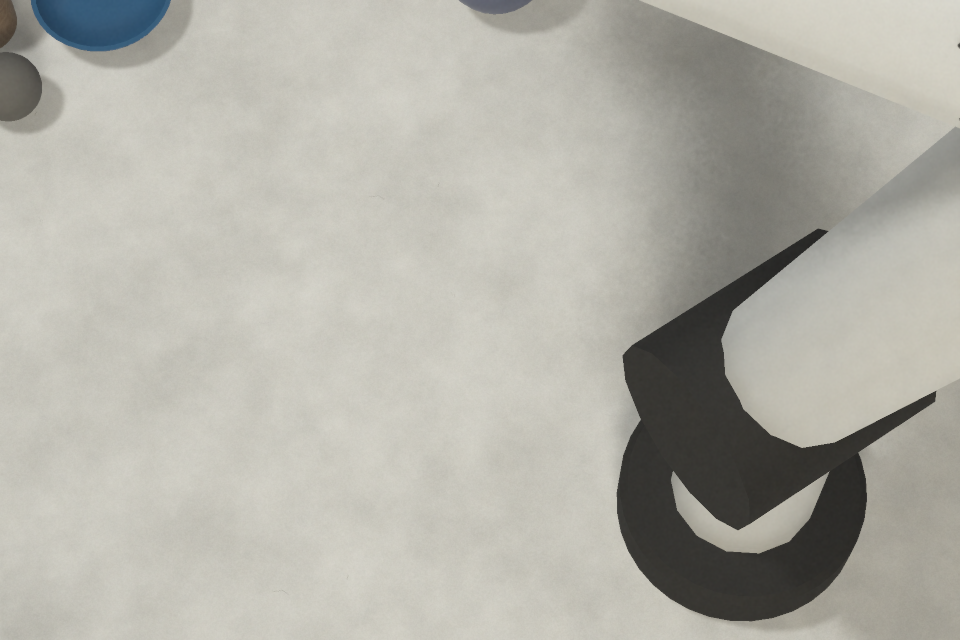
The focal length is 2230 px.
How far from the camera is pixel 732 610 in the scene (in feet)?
3.790

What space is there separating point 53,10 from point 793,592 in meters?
0.552

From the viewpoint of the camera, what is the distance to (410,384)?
1.231 meters

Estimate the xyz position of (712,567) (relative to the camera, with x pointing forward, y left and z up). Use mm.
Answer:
(1151, -120, -128)

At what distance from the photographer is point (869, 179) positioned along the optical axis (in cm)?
128.4

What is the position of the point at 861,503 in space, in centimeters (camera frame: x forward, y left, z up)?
(116.7, -20.0, -9.6)

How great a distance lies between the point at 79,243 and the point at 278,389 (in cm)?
14.7

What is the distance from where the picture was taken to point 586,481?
1.208 meters

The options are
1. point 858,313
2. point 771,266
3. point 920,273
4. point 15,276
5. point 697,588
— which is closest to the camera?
point 920,273

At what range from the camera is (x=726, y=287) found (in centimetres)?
103.2

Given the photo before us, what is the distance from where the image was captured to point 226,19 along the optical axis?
4.354ft

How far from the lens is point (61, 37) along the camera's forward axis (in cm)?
129.7

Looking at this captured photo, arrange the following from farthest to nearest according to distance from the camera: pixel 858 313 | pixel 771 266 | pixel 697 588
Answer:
pixel 697 588 → pixel 771 266 → pixel 858 313

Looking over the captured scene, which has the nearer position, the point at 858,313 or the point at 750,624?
the point at 858,313

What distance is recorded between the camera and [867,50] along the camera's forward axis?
0.632 m

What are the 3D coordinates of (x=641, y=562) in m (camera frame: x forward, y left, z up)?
(1.171, -0.085, -0.127)

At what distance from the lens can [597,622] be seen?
1.175 m

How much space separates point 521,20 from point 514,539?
12.78 inches

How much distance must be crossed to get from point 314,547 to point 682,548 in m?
0.197

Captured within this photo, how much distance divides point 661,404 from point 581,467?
18.8 centimetres

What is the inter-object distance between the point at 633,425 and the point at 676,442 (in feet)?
0.590

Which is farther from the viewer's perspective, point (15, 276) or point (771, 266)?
point (15, 276)
